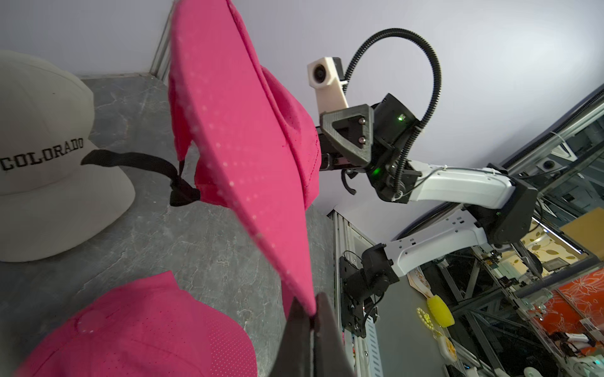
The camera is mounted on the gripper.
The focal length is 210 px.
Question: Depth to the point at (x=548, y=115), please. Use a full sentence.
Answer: The point at (x=548, y=115) is at a depth of 0.610 m.

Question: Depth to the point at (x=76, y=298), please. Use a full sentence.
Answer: The point at (x=76, y=298) is at a depth of 0.237 m.

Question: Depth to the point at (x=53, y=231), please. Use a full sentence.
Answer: The point at (x=53, y=231) is at a depth of 0.256 m.

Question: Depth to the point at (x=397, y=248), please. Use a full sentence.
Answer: The point at (x=397, y=248) is at a depth of 0.474 m.

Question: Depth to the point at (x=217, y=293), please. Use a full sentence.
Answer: The point at (x=217, y=293) is at a depth of 0.342 m.

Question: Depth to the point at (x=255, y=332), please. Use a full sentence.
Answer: The point at (x=255, y=332) is at a depth of 0.343 m.

